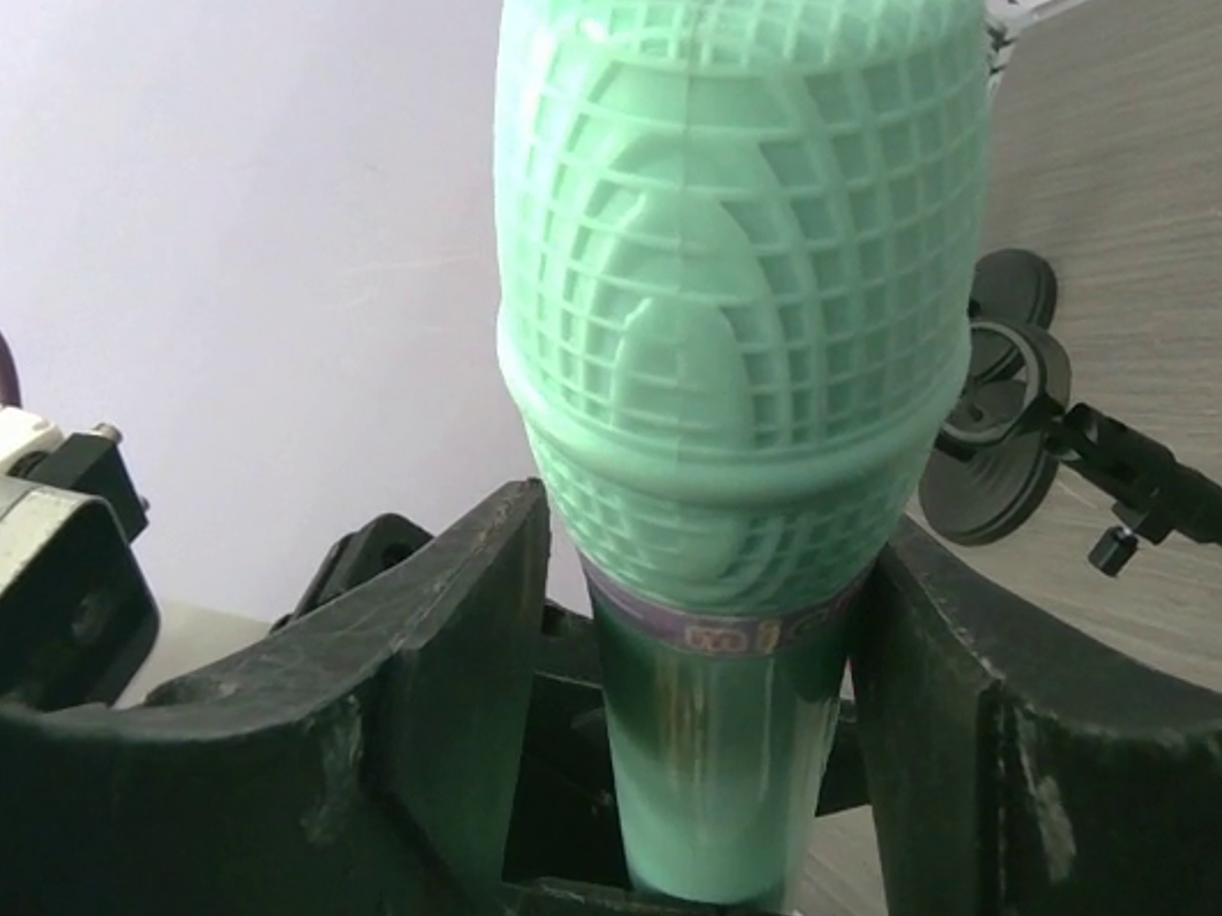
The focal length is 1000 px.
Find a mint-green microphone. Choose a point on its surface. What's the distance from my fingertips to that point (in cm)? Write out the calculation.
Where the fingertips would meet: pixel (689, 515), depth ≈ 14.9 cm
Mint-green microphone: pixel (739, 169), depth ≈ 7.8 cm
Forward = object depth − fingertip depth = 7.8 − 14.9 = -7.1 cm
Right of the fingertips ≈ 0.5 cm
Down from the fingertips ≈ -3.6 cm
Distance = √(forward² + right² + down²) = √((-7.1)² + 0.5² + (-3.6)²) = 8.0 cm
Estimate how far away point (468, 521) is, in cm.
13.1
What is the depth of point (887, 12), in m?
0.076
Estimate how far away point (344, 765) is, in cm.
6.9
